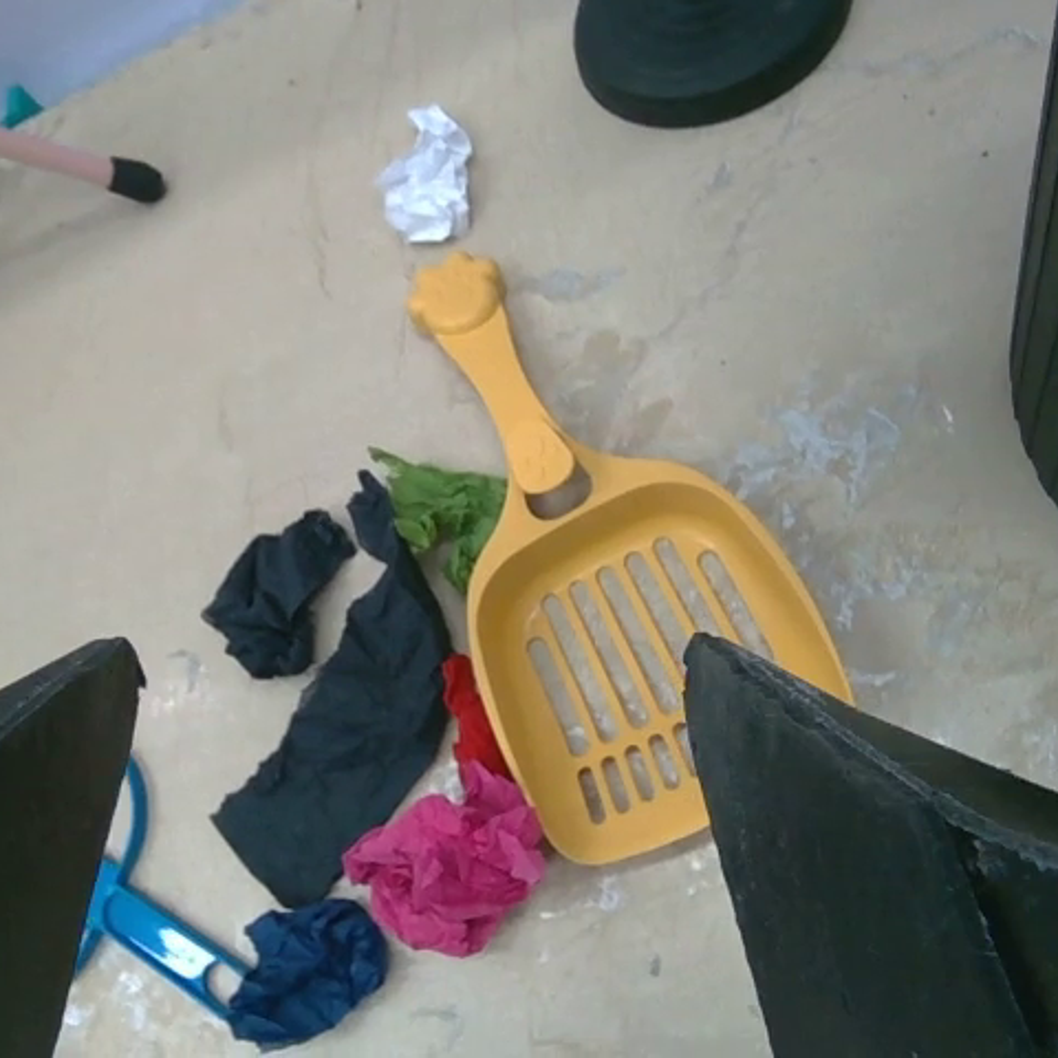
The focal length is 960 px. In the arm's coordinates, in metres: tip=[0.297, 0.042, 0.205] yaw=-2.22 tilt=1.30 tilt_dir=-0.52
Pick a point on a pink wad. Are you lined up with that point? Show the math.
Pink wad: at (450, 865)
Where the gripper would land, going straight down: (642, 854)
Offset right in the image ≈ -0.053 m
Offset up in the image ≈ -0.003 m
Image right, in the arm's axes = (cos(yaw), sin(yaw)) = (cos(-2.22), sin(-2.22)) = (-0.605, -0.797)
Image up, in the arm's axes = (-sin(yaw), cos(yaw)) = (0.797, -0.605)
Move = offset right × image right + offset up × image up = -0.053 × (-0.605, -0.797) + (-0.003) × (0.797, -0.605) = (0.030, 0.044) m
Target = tip + move = (0.297, 0.042) + (0.030, 0.044) = (0.327, 0.086) m
Length of the move = √(0.030² + 0.044²) = 0.053 m
Lined up (within 0.02 m)? 0.053 ≥ 0.02, so no
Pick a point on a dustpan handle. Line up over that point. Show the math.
Dustpan handle: at (455, 303)
Where the gripper would land, going straight down: (642, 854)
Offset right in the image ≈ -0.047 m
Offset up in the image ≈ 0.209 m
Image right, in the arm's axes = (cos(yaw), sin(yaw)) = (cos(-2.22), sin(-2.22)) = (-0.605, -0.797)
Image up, in the arm's axes = (-sin(yaw), cos(yaw)) = (0.797, -0.605)
Move = offset right × image right + offset up × image up = -0.047 × (-0.605, -0.797) + 0.209 × (0.797, -0.605) = (0.195, -0.089) m
Target = tip + move = (0.297, 0.042) + (0.195, -0.089) = (0.492, -0.047) m
Length of the move = √(0.195² + (-0.089)²) = 0.214 m
Lined up to begin with (within 0.02 m)? 0.214 ≥ 0.02, so no
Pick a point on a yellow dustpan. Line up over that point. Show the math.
Yellow dustpan: at (651, 567)
Where the gripper would land, going straight down: (642, 854)
Offset right in the image ≈ 0.011 m
Offset up in the image ≈ 0.095 m
Image right, in the arm's axes = (cos(yaw), sin(yaw)) = (cos(-2.22), sin(-2.22)) = (-0.605, -0.797)
Image up, in the arm's axes = (-sin(yaw), cos(yaw)) = (0.797, -0.605)
Move = offset right × image right + offset up × image up = 0.011 × (-0.605, -0.797) + 0.095 × (0.797, -0.605) = (0.069, -0.066) m
Target = tip + move = (0.297, 0.042) + (0.069, -0.066) = (0.366, -0.024) m
Length of the move = √(0.069² + (-0.066)²) = 0.095 m
Lined up to begin with (within 0.02 m)? 0.095 ≥ 0.02, so no
